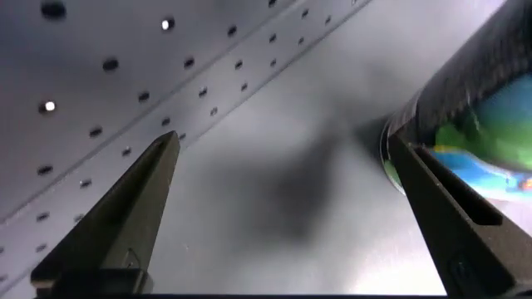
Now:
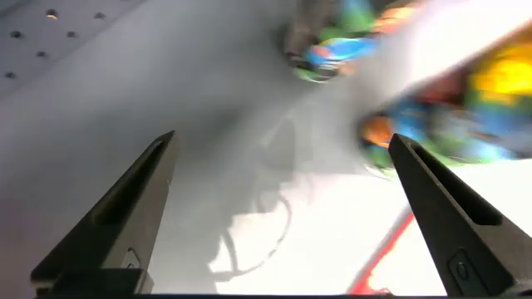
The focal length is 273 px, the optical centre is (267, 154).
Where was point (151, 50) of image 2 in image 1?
[270, 148]
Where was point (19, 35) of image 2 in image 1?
[129, 149]
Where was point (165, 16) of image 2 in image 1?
[287, 103]
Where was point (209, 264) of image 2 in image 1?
out of view
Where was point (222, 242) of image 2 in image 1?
out of view
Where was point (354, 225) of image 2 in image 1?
out of view
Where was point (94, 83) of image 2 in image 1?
[201, 193]
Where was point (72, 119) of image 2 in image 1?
[174, 241]
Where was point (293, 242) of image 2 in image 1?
out of view
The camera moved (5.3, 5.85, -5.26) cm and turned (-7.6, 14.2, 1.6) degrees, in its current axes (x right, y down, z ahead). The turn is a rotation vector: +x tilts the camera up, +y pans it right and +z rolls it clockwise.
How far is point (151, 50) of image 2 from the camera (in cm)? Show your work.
Match in image 1: (270, 148)
Lens distortion: small
Corrected for the turn = (270, 148) rotated by (7.6, -14.2, -1.6) degrees = (200, 111)
Parallax in y = 111 - 50 = 61 px
Pixels from centre = 111 - 154 = -43 px
Depth = (focal length * move down - pixels from centre * move ahead) / parallax = (273 * 5.85 - (-43) * (-5.26)) / 61 = (1597.05 - 226.18) / 61 = 1370.87 / 61 = 22.5 cm
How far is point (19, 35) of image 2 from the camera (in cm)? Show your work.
Match in image 1: (129, 149)
Lens distortion: small
Corrected for the turn = (129, 149) rotated by (7.6, -14.2, -1.6) degrees = (26, 114)
Parallax in y = 114 - 35 = 79 px
Pixels from centre = 114 - 154 = -40 px
Depth = (focal length * move down - pixels from centre * move ahead) / parallax = (273 * 5.85 - (-40) * (-5.26)) / 79 = (1597.05 - 210.4) / 79 = 1386.65 / 79 = 17.6 cm
